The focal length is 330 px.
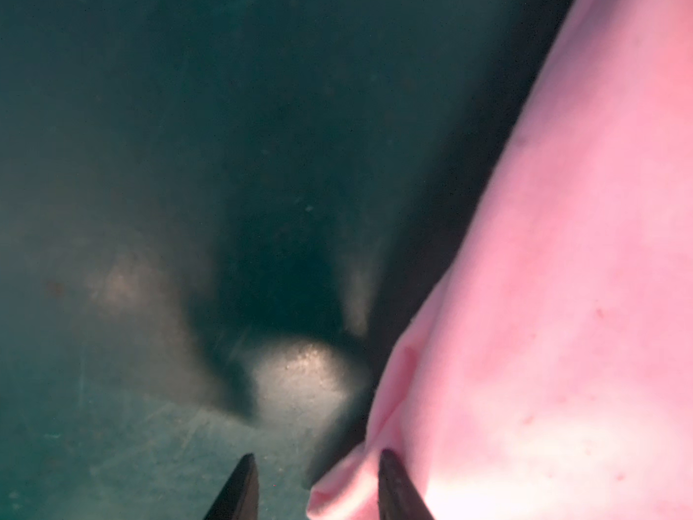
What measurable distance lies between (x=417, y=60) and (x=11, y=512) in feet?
0.589

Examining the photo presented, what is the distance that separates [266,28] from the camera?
2.50 inches

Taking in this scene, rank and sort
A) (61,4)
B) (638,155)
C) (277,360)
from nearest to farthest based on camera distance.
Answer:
(61,4), (638,155), (277,360)

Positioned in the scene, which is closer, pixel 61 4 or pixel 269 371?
pixel 61 4

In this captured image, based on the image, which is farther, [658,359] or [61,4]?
[658,359]

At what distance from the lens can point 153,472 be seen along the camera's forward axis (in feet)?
0.351

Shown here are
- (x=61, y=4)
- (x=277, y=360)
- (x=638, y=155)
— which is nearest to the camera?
(x=61, y=4)

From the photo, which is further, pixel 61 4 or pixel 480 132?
pixel 480 132

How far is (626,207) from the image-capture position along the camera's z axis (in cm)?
8.0

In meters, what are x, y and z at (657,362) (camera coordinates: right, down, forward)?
(0.083, 0.025, 0.096)

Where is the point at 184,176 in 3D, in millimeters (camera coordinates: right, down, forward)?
(-37, -18, 72)

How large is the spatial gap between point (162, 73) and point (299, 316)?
62 mm

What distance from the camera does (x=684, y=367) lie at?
0.097 meters

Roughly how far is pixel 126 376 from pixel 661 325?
145 mm

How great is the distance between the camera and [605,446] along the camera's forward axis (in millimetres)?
106

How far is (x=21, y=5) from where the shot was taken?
0.179ft

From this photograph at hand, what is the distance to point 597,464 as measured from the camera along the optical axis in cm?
10.8

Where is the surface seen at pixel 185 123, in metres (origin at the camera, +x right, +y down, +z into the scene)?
(-0.035, -0.027, 0.068)

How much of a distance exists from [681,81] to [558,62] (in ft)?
0.078

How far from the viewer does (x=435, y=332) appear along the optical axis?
0.086 m

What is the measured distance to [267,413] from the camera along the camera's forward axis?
10.4 cm

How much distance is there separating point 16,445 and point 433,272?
0.134m

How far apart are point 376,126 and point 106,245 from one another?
0.069 m
